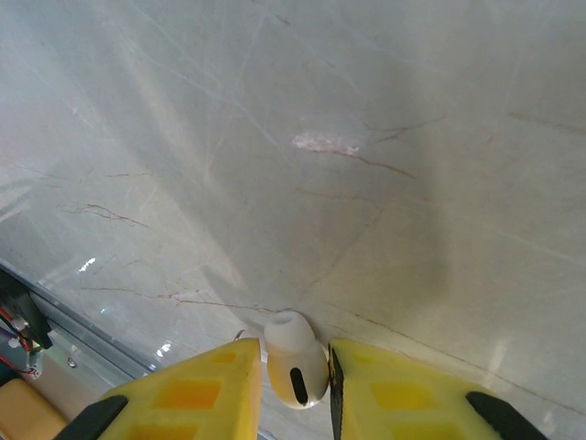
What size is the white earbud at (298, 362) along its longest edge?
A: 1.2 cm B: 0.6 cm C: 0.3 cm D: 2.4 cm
D
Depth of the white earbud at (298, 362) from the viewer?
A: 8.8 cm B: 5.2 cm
A
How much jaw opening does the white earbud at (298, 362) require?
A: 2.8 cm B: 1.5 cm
B
